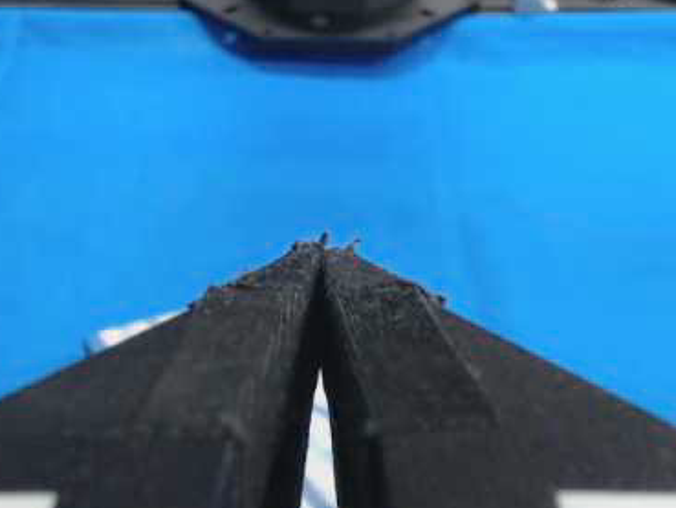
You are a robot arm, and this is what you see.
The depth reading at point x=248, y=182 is 62 centimetres.
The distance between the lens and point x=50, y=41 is 74 centimetres.
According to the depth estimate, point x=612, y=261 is 58 centimetres from the camera.
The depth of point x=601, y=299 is 14 centimetres.
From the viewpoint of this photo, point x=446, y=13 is 75 centimetres away.
